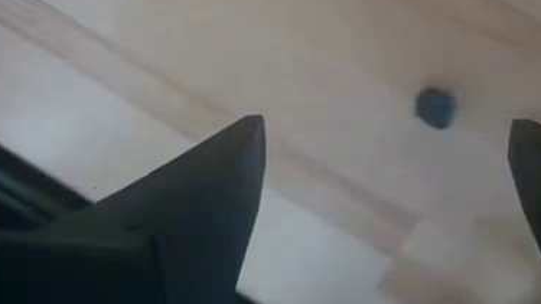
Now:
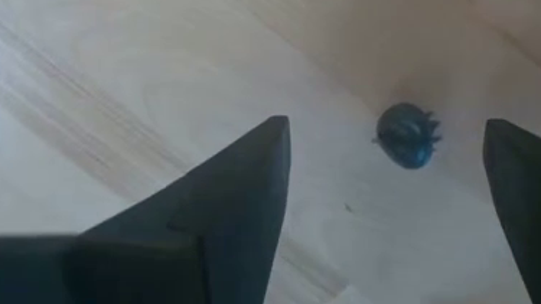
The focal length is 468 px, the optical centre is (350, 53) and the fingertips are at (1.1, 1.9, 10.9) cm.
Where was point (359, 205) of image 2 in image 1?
[411, 160]
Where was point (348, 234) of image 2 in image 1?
[410, 183]
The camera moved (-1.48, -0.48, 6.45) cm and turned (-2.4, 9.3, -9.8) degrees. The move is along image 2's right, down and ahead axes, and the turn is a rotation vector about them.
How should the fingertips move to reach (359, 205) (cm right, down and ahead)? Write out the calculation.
Match in image 1: (411, 160)
Lens distortion: small
Without the rotation = (411, 160) rotated by (2.4, -9.3, 9.8) degrees = (318, 141)
Parallax in y = 141 - 205 = -64 px
Pixels from centre = 141 - 53 = 88 px
Depth = (focal length · move down - pixels from centre · move ahead) / parallax = (468 · (-0.48) - 88 · 6.45) / (-64) = (-224.64 - 567.6) / (-64) = -792.24 / (-64) = 12.4 cm
Right of the camera = (x - centre x) · depth / focal length = (359 - 350) · 12.4 / 468 = 0.2 cm
Down from the camera = (y - centre y) · depth / focal length = (205 - 53) · 12.4 / 468 = 4.0 cm
From the fingertips = (right, down, depth) - fingertips = (0.2, 4.0, 12.4) - (1.1, 1.9, 10.9) = (-0.9, 2.1, 1.5) cm
Between the fingers? no
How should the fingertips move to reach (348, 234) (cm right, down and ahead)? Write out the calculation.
Match in image 1: (410, 183)
Lens distortion: small
Without the rotation = (410, 183) rotated by (2.4, -9.3, 9.8) degrees = (313, 163)
Parallax in y = 163 - 234 = -71 px
Pixels from centre = 163 - 53 = 110 px
Depth = (focal length · move down - pixels from centre · move ahead) / parallax = (468 · (-0.48) - 110 · 6.45) / (-71) = (-224.64 - 709.5) / (-71) = -934.14 / (-71) = 13.2 cm
Right of the camera = (x - centre x) · depth / focal length = (348 - 350) · 13.2 / 468 = -0.1 cm
Down from the camera = (y - centre y) · depth / focal length = (234 - 53) · 13.2 / 468 = 5.1 cm
From the fingertips = (right, down, depth) - fingertips = (-0.1, 5.1, 13.2) - (1.1, 1.9, 10.9) = (-1.2, 3.2, 2.3) cm
Between the fingers? no
